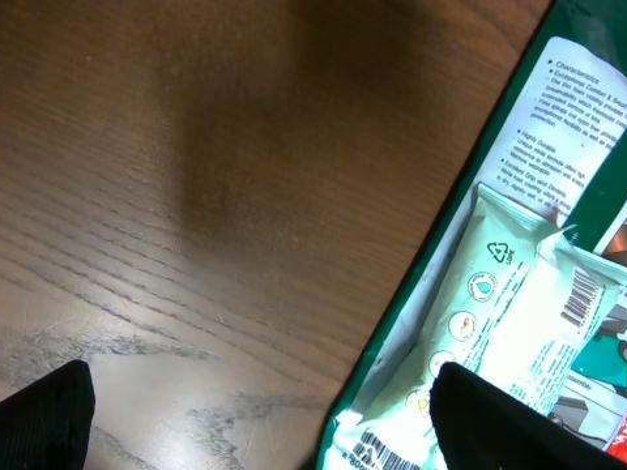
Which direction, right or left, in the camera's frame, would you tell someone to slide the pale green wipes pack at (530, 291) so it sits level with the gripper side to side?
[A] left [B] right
A
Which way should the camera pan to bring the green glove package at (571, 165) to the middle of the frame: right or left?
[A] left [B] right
B
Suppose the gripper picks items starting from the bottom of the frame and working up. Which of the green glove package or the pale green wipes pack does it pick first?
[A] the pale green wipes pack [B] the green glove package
A
